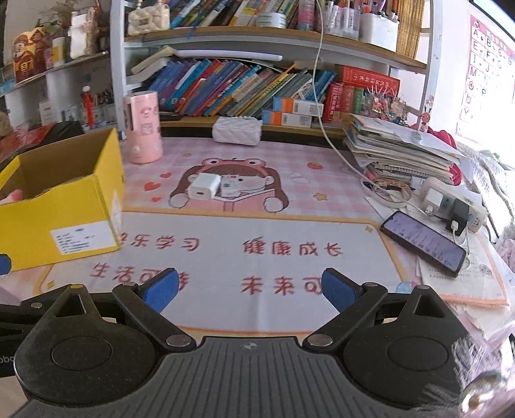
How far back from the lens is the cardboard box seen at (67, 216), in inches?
approx. 9.1 in

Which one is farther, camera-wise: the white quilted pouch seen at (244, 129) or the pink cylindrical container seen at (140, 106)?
the white quilted pouch

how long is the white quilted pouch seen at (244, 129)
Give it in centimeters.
approx. 12.2 cm

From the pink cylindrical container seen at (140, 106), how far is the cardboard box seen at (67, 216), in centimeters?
approx. 30.5 cm

